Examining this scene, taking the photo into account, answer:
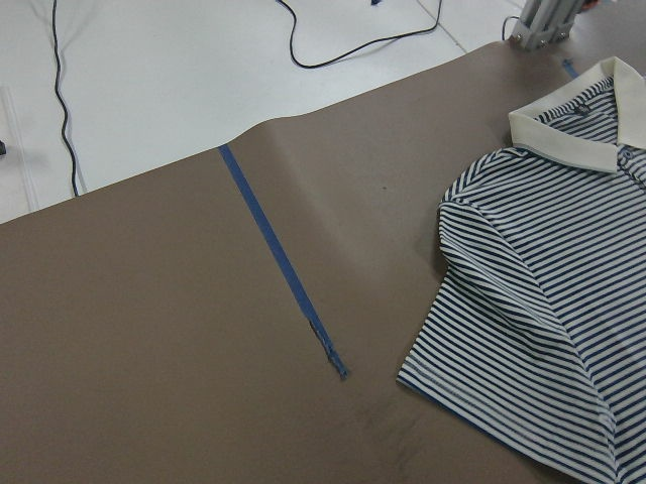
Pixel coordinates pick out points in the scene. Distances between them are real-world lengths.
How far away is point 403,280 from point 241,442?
0.602 feet

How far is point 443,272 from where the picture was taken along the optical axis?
0.41m

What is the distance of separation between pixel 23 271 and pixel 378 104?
374 millimetres

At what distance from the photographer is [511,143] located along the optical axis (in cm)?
48.7

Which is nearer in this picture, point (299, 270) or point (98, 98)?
point (299, 270)

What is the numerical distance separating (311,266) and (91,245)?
195 mm

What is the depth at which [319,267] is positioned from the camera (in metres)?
0.41

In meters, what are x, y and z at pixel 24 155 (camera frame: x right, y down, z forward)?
(-0.372, -0.111, 0.582)

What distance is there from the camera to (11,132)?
0.60 m

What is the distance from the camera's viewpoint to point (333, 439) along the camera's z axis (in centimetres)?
34.6

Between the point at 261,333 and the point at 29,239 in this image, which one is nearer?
the point at 261,333

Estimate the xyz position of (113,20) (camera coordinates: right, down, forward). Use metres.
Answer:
(-0.315, -0.337, 0.703)

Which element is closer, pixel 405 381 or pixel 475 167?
pixel 405 381

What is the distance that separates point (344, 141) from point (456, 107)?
132 millimetres

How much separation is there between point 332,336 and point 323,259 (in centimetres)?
7.0

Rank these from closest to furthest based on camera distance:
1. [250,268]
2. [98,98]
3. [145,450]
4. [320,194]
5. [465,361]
[145,450] → [465,361] → [250,268] → [320,194] → [98,98]

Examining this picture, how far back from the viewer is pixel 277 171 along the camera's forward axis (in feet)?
1.49

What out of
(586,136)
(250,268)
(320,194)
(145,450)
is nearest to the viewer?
(145,450)

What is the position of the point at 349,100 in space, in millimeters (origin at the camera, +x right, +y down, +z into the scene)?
(28, -155, 504)

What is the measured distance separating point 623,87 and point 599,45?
77 millimetres

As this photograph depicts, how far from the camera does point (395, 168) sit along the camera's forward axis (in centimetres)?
46.5

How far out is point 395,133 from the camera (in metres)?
0.49

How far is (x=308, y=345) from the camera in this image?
1.241 feet
